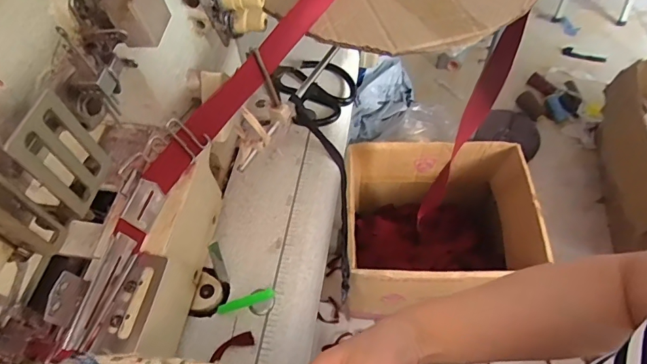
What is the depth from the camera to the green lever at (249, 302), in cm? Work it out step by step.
Edge pixels: (216, 311), (275, 292)
Real span across the line of sight ≈ 5.6 cm
Span in the image = √((275 − 216)² + (311 − 292)²) = 62 px
Focal length ≈ 440 px
Distance from the camera = focal length × real span / span in the image = 440 × 5.6 / 62 = 39.7 cm
